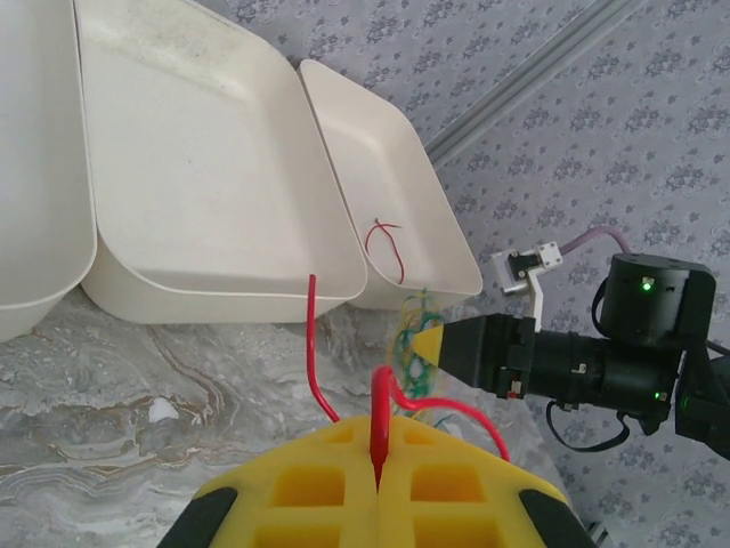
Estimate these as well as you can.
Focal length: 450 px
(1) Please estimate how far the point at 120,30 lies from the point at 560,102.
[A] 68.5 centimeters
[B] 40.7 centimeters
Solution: [A] 68.5 centimeters
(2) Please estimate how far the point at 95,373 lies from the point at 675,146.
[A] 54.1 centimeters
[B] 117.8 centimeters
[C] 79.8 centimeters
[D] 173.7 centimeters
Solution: [C] 79.8 centimeters
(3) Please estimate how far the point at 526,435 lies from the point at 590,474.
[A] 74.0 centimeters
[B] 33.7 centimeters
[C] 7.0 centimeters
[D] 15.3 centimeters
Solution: [D] 15.3 centimeters
